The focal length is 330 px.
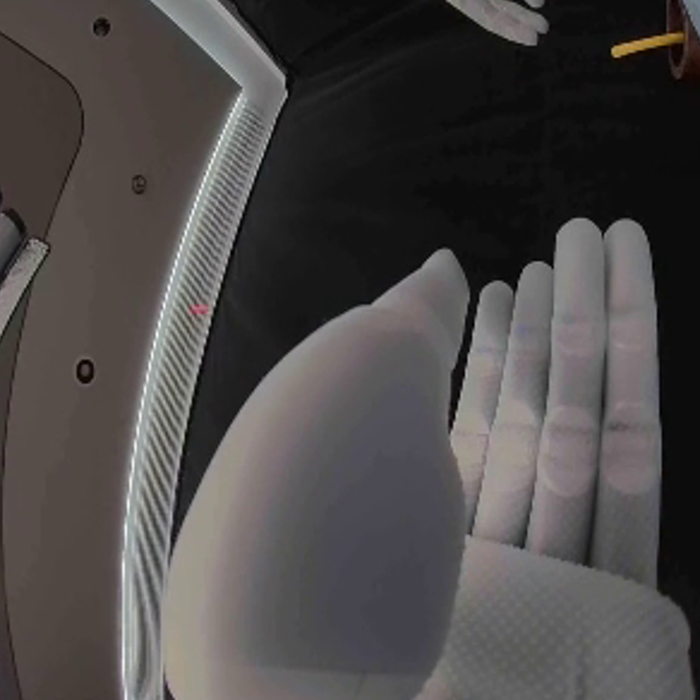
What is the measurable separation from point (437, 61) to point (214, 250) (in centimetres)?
104.0

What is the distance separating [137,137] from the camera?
3.417 feet

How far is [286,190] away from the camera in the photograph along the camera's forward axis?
1.228m

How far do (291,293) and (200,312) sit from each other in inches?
20.00

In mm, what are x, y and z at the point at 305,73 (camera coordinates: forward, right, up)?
(1384, -247, 1066)

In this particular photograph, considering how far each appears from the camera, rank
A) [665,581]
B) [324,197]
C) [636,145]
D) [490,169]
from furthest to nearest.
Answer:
[324,197]
[490,169]
[636,145]
[665,581]

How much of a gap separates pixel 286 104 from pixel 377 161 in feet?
2.638

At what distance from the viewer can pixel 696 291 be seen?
0.359 metres

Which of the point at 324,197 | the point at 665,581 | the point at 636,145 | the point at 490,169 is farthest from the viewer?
the point at 324,197

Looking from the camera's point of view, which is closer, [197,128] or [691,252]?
[691,252]

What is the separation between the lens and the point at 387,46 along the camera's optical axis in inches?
41.84

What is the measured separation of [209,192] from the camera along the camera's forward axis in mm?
1286

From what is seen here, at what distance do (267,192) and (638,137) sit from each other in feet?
4.235

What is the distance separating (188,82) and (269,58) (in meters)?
0.410

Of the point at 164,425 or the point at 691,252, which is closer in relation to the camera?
the point at 691,252

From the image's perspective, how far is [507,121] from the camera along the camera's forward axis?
68.9 cm

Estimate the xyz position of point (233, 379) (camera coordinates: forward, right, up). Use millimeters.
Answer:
(1165, -427, -83)

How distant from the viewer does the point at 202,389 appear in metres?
1.289

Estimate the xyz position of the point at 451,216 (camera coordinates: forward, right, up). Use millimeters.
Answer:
(735, 239, 261)

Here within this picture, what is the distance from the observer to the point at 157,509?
119.7 centimetres

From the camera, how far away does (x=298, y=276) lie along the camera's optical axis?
105.5cm

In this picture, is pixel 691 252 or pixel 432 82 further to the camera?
pixel 432 82

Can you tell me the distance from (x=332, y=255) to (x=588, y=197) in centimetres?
69.9
